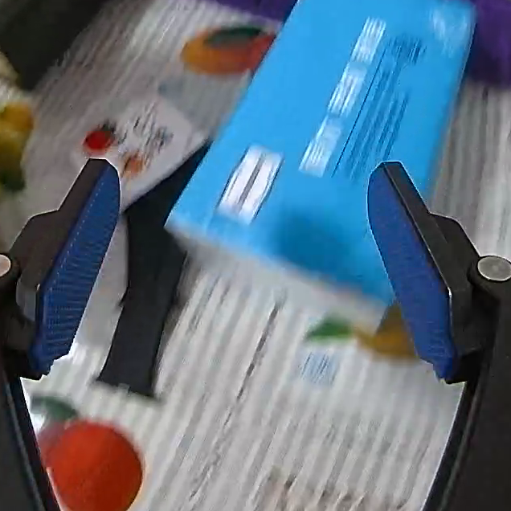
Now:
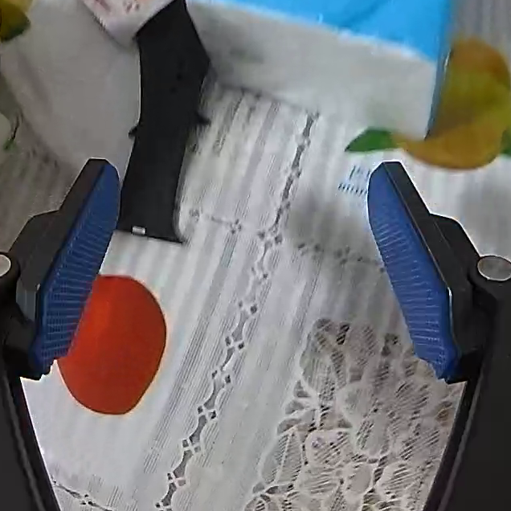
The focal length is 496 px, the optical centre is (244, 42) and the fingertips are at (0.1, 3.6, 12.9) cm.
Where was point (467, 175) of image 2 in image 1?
[411, 362]
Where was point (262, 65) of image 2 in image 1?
[235, 271]
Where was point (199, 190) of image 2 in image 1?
[175, 360]
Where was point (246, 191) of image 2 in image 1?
[215, 369]
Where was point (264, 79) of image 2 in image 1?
[238, 273]
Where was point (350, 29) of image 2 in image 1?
[315, 269]
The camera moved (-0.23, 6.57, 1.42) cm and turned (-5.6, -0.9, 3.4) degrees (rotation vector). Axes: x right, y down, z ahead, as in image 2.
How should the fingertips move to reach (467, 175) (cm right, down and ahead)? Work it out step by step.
Same point in image 1: (411, 362)
Lens distortion: too large to triangulate
Estimated depth ≈ 16.6 cm
Right of the camera ≈ 8.2 cm
Down from the camera ≈ 4.9 cm
Offset = (right, down, depth) − fingertips = (8.2, 4.9, 16.6) − (0.1, 3.6, 12.9) = (8.1, 1.3, 3.7) cm
Would closing now pinch that exact spot? no
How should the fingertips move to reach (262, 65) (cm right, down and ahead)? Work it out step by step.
Same point in image 1: (235, 271)
Lens distortion: too large to triangulate
Estimated depth ≈ 18.1 cm
Right of the camera = (x − centre x) × depth ÷ focal length = (262 − 244) × 18.1 ÷ 496 = 0.7 cm
Down from the camera = (y − centre y) × depth ÷ focal length = (65 − 42) × 18.1 ÷ 496 = 0.8 cm
Offset = (right, down, depth) − fingertips = (0.7, 0.8, 18.1) − (0.1, 3.6, 12.9) = (0.6, -2.8, 5.2) cm
Would closing now pinch that exact spot? no
